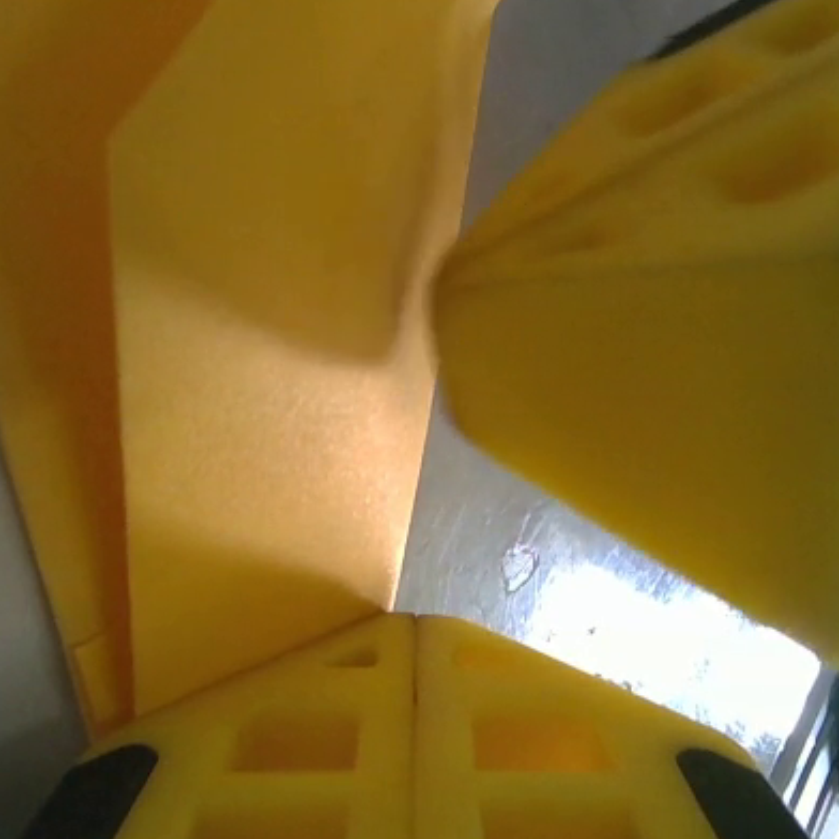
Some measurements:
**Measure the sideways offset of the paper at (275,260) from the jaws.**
Left by 0.4 inches

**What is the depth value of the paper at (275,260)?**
2.7 inches

